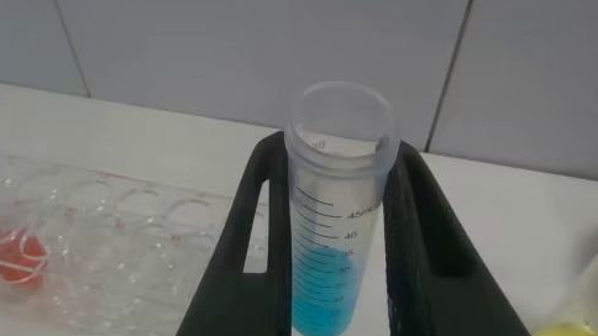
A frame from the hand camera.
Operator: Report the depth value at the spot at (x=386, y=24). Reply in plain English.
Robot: Looking through the camera, the spot at (x=386, y=24) is about 35cm away.
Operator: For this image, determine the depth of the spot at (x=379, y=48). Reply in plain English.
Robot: The z-distance from the camera to the spot at (x=379, y=48) is 36cm.
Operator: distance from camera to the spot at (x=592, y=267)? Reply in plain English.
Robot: In camera coordinates, the spot at (x=592, y=267) has a depth of 32cm.
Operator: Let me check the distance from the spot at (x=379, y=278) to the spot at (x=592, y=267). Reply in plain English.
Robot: The segment joining the spot at (x=379, y=278) and the spot at (x=592, y=267) has a length of 17cm.
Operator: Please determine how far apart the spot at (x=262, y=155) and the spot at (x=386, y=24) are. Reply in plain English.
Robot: The distance from the spot at (x=262, y=155) to the spot at (x=386, y=24) is 27cm.
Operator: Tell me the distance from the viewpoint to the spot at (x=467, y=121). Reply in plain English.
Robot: The spot at (x=467, y=121) sits 39cm from the camera.
